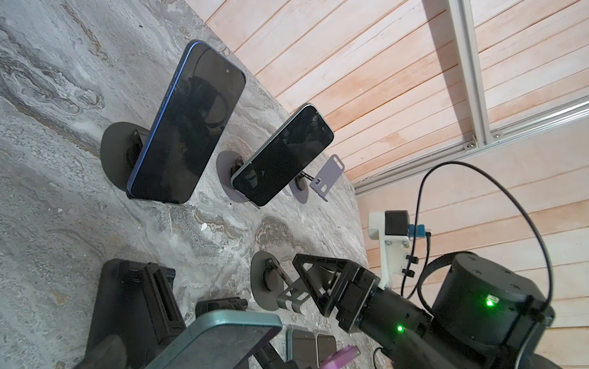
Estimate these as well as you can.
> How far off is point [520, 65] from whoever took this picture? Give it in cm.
Close to 66.4 cm.
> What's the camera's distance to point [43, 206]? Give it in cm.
I'd estimate 19.7 cm.
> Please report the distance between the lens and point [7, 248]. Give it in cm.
17.1 cm or so.
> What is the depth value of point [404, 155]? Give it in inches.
Roughly 34.7 in.
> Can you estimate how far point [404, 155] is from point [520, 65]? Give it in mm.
Somewhere around 311 mm.
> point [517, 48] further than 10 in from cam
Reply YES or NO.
YES
